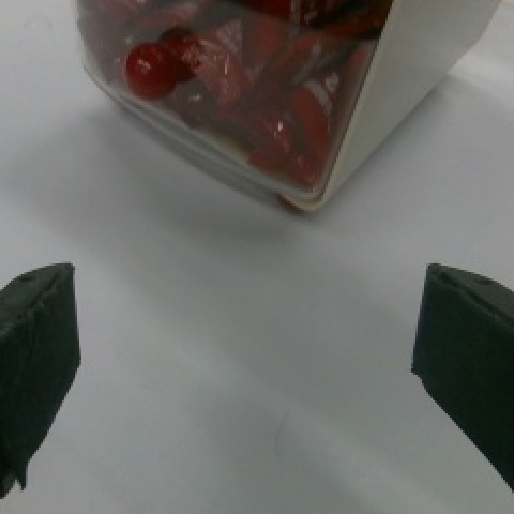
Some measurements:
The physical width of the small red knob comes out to 16 mm.
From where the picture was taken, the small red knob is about 141 mm away.
